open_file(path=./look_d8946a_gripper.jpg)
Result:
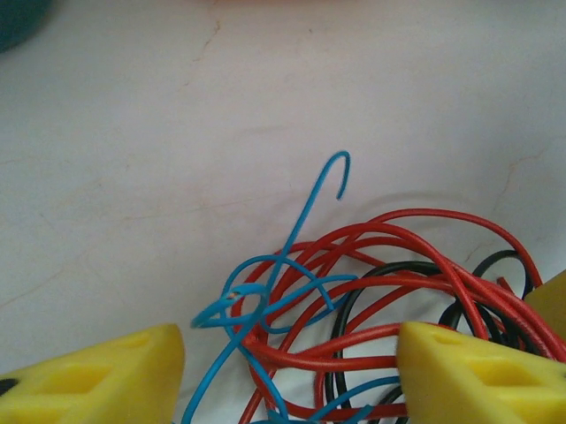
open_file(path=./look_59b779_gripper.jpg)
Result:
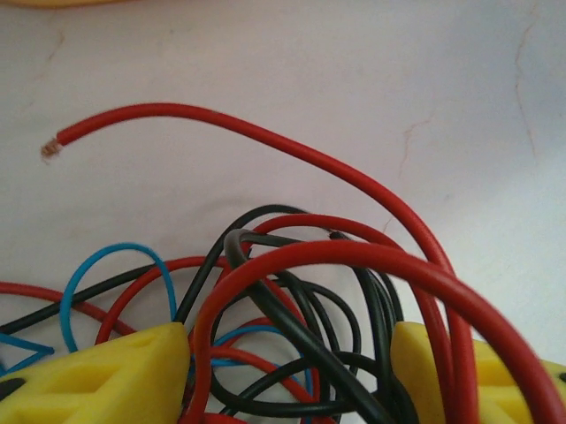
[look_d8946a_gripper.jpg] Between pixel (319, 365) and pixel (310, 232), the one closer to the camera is pixel (319, 365).
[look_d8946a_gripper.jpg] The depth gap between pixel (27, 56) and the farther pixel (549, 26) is 8.9 cm.
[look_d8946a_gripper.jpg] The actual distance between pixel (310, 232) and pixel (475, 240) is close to 8.5 cm.
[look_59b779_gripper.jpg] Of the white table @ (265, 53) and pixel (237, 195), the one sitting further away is the white table @ (265, 53).
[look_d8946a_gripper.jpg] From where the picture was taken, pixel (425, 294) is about 15.4 cm away.
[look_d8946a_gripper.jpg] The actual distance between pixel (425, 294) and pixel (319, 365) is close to 7.9 cm.
